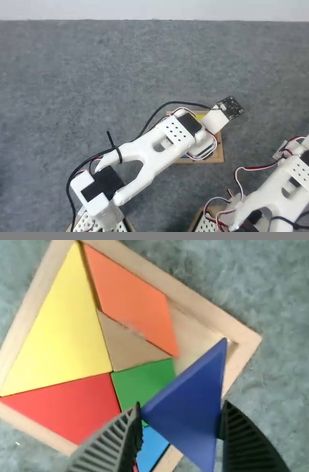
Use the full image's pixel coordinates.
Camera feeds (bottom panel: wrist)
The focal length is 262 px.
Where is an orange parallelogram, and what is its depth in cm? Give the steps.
Pixel: (134, 298)
Edge pixels: (118, 320), (143, 281)
Size in pixels = sqrt((143 - 118)^2 + (320 - 281)^2) = 46 px
Real size: about 2.2 cm
Distance from the camera = focal length * real size / size in pixels = 262 * 2.2 / 46 = 12.5 cm
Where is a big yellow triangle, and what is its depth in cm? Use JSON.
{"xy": [62, 338], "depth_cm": 13.4}
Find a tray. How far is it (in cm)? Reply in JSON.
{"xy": [242, 337], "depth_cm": 13.5}
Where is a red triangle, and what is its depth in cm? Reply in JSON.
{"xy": [64, 409], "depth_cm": 14.7}
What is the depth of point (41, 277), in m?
0.127
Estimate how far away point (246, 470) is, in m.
0.086
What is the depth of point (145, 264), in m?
0.123
